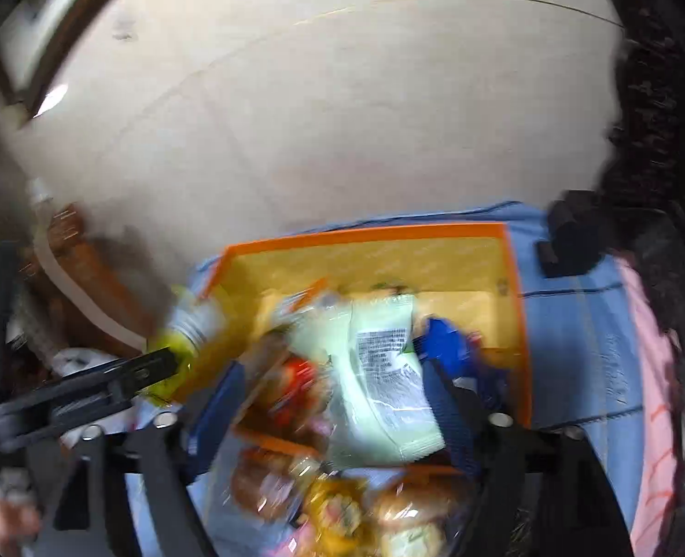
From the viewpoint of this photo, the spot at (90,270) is 14.3in away.
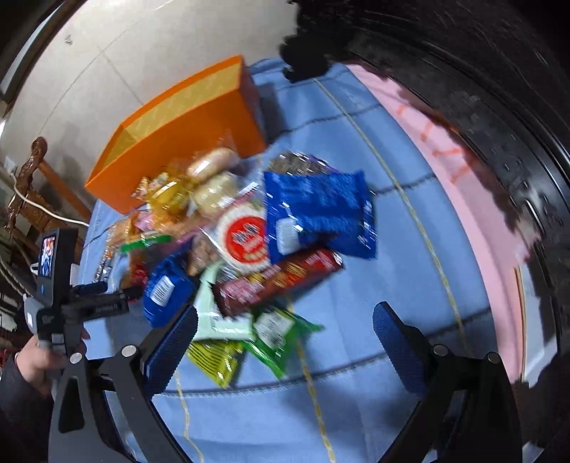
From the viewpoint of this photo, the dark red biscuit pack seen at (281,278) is 7.3in away.
